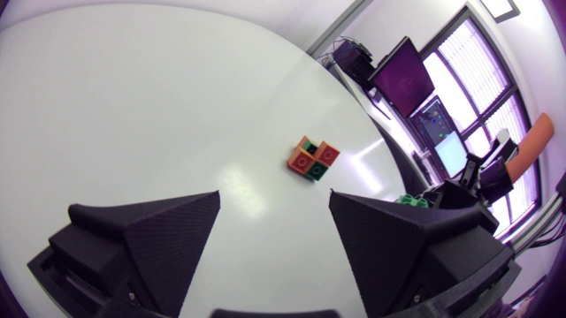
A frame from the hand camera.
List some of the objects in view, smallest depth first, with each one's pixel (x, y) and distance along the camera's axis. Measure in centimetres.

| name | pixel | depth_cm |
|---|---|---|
| orange and green block | [311, 160] | 32.2 |
| black computer monitor | [402, 79] | 120.0 |

